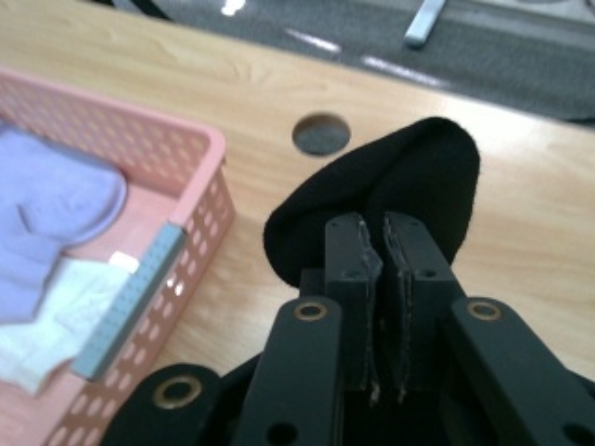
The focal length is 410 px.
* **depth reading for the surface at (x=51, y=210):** 325 mm
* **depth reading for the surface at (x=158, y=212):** 318 mm
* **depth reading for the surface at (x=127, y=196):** 328 mm
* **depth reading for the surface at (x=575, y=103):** 1117 mm
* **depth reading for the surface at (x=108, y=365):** 193 mm
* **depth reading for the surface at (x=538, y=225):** 280 mm
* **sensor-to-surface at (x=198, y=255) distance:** 272 mm
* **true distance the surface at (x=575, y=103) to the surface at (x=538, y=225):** 1117 mm
